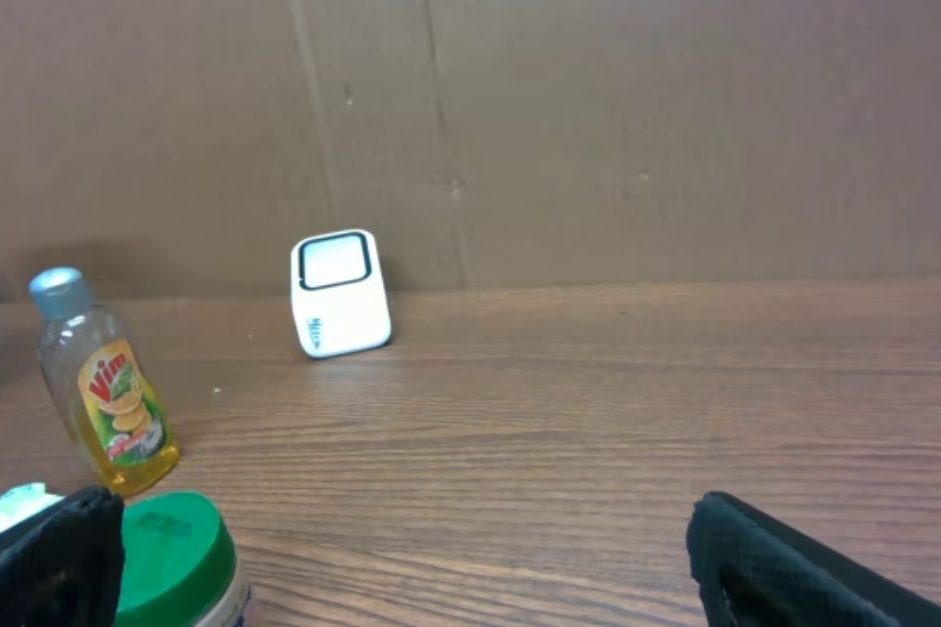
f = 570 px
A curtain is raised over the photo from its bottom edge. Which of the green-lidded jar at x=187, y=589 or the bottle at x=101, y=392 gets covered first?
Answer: the green-lidded jar
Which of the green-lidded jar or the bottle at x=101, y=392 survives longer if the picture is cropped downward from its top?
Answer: the green-lidded jar
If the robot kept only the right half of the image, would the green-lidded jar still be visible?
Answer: no
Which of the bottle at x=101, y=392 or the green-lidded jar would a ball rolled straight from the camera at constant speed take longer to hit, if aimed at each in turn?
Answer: the bottle
